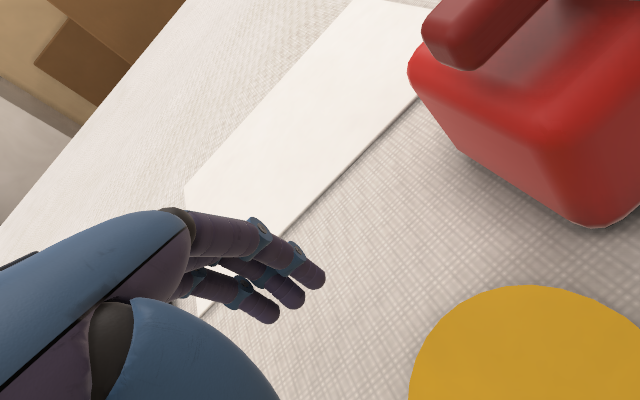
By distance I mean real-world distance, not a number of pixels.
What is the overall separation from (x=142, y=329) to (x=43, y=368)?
1.8 centimetres

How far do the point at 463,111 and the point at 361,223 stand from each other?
15.3cm

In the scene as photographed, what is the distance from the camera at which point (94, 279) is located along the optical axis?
0.081 metres

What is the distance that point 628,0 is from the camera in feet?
0.506

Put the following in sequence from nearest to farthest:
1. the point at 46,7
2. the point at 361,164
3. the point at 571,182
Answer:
the point at 571,182, the point at 361,164, the point at 46,7

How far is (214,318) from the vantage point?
404mm

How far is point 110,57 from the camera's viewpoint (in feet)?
10.864

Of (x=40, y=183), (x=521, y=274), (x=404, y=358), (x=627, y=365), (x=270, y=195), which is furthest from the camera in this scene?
(x=40, y=183)

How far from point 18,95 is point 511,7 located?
157.68 inches

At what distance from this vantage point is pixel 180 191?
2.190ft

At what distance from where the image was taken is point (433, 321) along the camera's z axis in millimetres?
245

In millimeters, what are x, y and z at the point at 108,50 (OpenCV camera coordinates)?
(-1807, -1278, 3281)

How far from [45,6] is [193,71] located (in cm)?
288.3

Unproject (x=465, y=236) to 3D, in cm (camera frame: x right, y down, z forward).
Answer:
(9.9, 2.5, 26.2)

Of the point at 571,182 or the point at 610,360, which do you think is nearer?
the point at 610,360

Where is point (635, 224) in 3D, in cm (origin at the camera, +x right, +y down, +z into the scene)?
(16.5, 1.3, 20.1)

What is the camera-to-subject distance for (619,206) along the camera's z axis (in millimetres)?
186

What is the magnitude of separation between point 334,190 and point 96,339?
1.041 feet

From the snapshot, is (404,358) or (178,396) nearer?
(178,396)

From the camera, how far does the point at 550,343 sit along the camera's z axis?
0.542 feet

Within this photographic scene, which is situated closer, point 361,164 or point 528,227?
point 528,227

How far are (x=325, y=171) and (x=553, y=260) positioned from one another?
0.233 meters

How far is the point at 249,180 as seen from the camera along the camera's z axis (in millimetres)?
506
